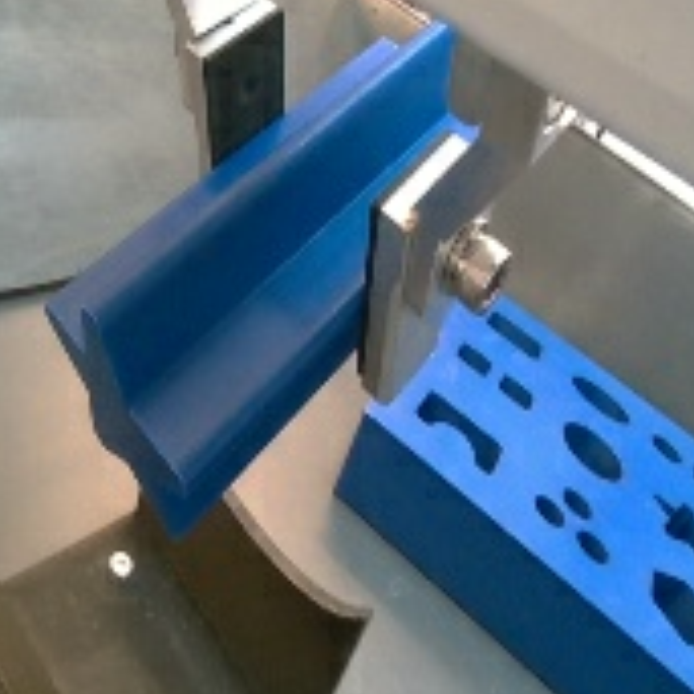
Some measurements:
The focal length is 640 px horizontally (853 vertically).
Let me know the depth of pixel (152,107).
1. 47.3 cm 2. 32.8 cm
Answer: 1.
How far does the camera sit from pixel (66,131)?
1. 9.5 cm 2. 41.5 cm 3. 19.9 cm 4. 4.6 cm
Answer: 2.
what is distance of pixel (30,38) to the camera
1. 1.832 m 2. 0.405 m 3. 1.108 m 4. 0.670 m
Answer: 2.
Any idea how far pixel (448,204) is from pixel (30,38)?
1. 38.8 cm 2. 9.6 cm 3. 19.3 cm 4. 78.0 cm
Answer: 1.
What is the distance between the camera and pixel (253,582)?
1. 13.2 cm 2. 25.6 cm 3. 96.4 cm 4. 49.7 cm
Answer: 2.
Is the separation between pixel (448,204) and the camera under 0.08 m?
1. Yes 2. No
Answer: 2.
